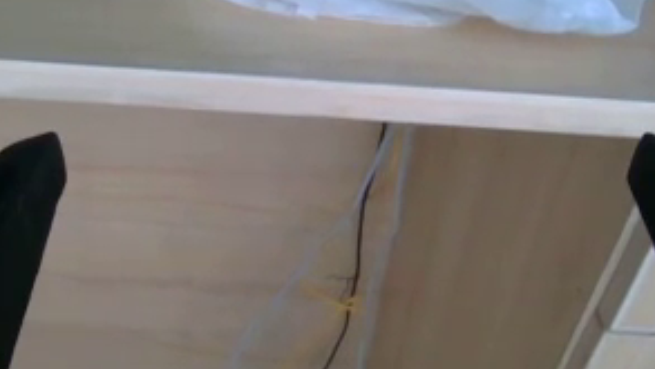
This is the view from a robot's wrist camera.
Operator: Ranking the point at (135, 282) and the point at (575, 112) by distance from the camera, which comes out farther?
Robot: The point at (135, 282).
Operator: What is the distance between the camera and the point at (515, 352) (m)?
Robot: Roughly 0.533 meters.
Operator: I want to know how far the point at (135, 282) is from the point at (193, 133). (in m)
Robot: Roughly 0.275 meters.
